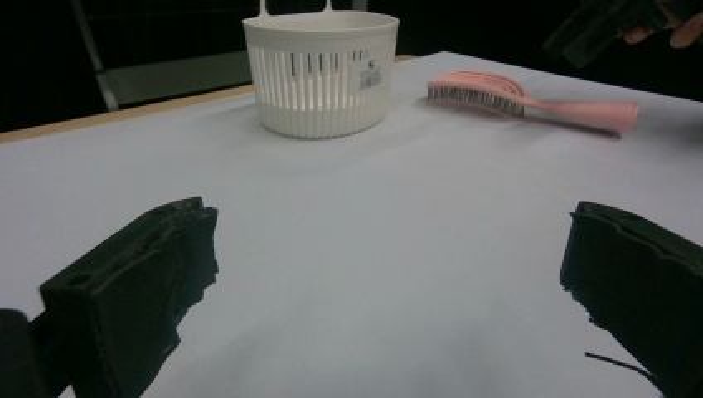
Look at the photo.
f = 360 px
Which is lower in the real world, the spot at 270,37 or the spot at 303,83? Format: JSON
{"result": "spot at 303,83"}
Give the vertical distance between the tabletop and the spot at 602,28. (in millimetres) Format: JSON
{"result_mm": 105}
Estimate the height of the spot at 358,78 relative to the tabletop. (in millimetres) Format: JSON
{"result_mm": 60}
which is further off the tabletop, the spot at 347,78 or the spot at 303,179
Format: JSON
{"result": "spot at 347,78"}
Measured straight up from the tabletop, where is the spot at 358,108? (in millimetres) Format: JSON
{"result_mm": 29}
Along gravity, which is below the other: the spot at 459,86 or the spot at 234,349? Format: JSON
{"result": "spot at 234,349"}
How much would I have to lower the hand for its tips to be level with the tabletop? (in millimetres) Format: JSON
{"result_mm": 82}
